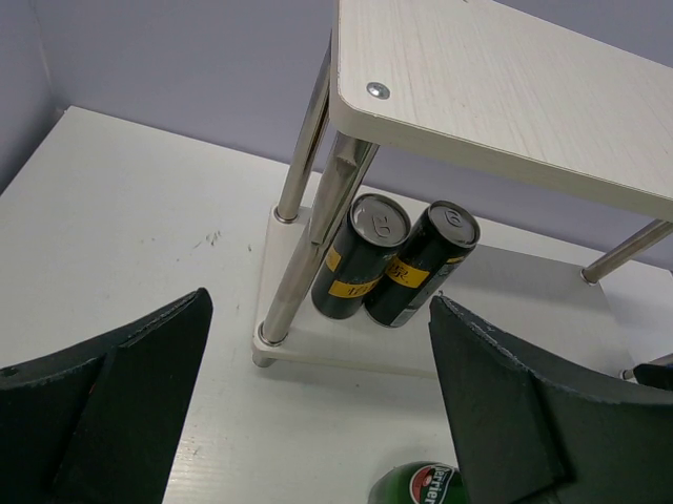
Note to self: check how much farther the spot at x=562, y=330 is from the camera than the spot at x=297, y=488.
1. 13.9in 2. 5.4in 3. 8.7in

2.

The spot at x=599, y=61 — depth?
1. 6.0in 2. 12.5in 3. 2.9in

2.

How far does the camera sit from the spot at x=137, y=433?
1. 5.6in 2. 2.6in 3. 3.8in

3.

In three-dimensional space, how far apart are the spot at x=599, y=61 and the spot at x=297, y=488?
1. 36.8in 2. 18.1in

2.

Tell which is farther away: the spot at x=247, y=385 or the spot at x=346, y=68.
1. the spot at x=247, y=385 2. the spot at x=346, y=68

1.

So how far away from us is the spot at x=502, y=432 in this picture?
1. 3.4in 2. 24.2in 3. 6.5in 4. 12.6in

1.

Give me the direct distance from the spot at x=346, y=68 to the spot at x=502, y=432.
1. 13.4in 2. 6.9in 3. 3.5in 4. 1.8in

2.

